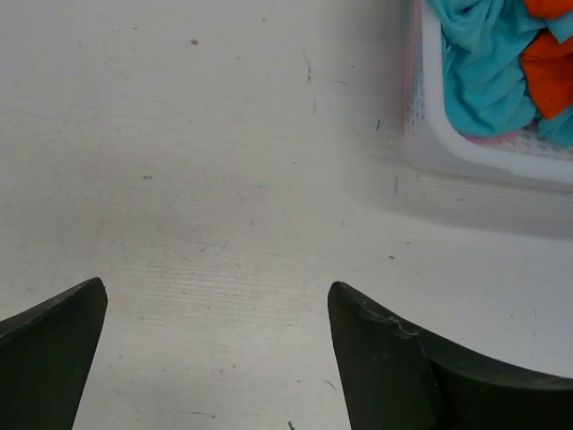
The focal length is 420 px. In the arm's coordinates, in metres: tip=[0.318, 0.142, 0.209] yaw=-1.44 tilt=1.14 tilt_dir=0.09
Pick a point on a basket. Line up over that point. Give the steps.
Basket: pixel (523, 159)
Spot straight below the gripper: (201, 325)
Error right in the image ≈ 0.212 m
Error up in the image ≈ 0.107 m
Image right, in the arm's axes = (cos(yaw), sin(yaw)) = (cos(-1.44), sin(-1.44)) = (0.130, -0.991)
Image up, in the arm's axes = (-sin(yaw), cos(yaw)) = (0.991, 0.130)
Move = error right · image right + error up · image up = 0.212 · (0.130, -0.991) + 0.107 · (0.991, 0.130) = (0.134, -0.196) m
New position = tip + move = (0.318, 0.142) + (0.134, -0.196) = (0.452, -0.054) m
Distance to move = √(0.134² + (-0.196)²) = 0.237 m
Lined up already (within 0.02 m)? 0.237 ≥ 0.02, so no
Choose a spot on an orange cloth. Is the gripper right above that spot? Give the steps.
Orange cloth: pixel (546, 60)
Spot straight below the gripper: (201, 325)
Error right in the image ≈ 0.276 m
Error up in the image ≈ 0.214 m
Image right, in the arm's axes = (cos(yaw), sin(yaw)) = (cos(-1.44), sin(-1.44)) = (0.130, -0.991)
Image up, in the arm's axes = (-sin(yaw), cos(yaw)) = (0.991, 0.130)
Move = error right · image right + error up · image up = 0.276 · (0.130, -0.991) + 0.214 · (0.991, 0.130) = (0.248, -0.246) m
New position = tip + move = (0.318, 0.142) + (0.248, -0.246) = (0.566, -0.104) m
Distance to move = √(0.248² + (-0.246)²) = 0.349 m
Lined up (within 0.02 m)? 0.349 ≥ 0.02, so no
